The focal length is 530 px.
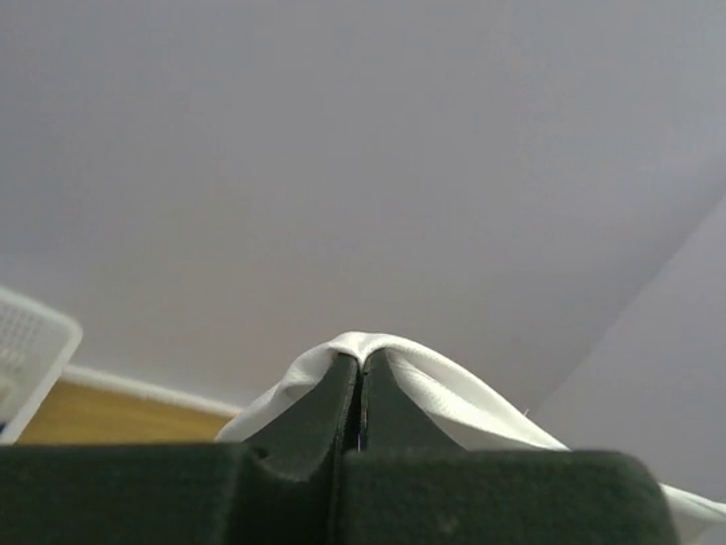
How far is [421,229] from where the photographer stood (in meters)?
0.80

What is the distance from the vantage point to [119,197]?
2.206 feet

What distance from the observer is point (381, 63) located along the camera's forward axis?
660 mm

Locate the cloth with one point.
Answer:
(416, 370)

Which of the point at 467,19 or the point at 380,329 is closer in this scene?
the point at 467,19

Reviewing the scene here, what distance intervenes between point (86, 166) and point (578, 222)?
0.72m

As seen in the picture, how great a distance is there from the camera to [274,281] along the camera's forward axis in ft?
2.58

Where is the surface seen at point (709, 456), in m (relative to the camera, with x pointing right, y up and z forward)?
(0.556, -0.295, 0.799)

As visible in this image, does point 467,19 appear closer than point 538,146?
Yes

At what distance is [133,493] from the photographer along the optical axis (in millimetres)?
32

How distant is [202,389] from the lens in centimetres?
85.1

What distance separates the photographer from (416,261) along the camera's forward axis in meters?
0.83

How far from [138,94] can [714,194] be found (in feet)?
3.07

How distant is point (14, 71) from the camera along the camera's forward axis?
0.58 m

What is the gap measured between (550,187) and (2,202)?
2.448 ft

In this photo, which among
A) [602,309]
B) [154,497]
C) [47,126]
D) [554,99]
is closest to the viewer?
[154,497]

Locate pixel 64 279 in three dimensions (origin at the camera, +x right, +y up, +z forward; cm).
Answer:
(-39.5, -1.0, 70.7)

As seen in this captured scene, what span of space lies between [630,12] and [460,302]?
1.599 ft
